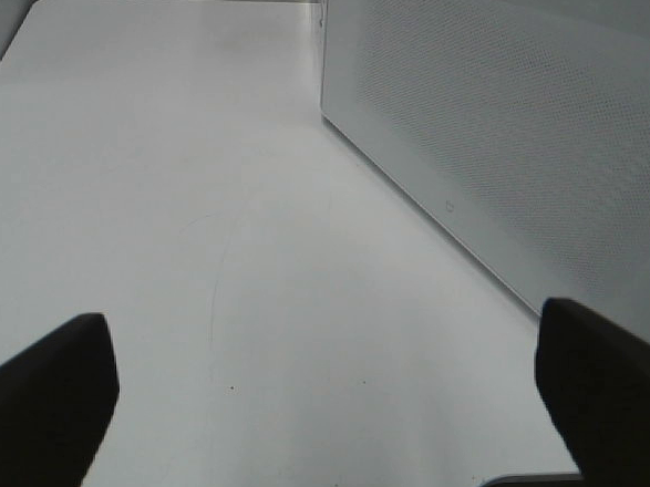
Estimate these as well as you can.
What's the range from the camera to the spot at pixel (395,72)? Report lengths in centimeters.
41.3cm
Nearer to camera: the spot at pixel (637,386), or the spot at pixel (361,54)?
The spot at pixel (637,386)
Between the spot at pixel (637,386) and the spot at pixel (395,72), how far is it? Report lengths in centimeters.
35.9cm
